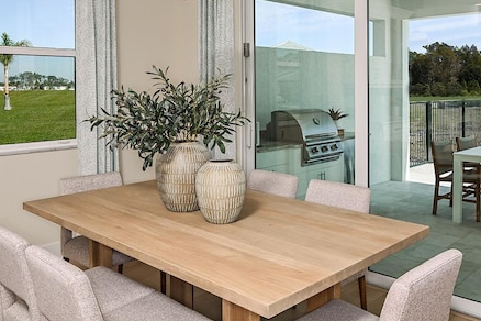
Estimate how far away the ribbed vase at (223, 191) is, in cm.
211.3
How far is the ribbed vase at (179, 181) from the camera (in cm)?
233.4
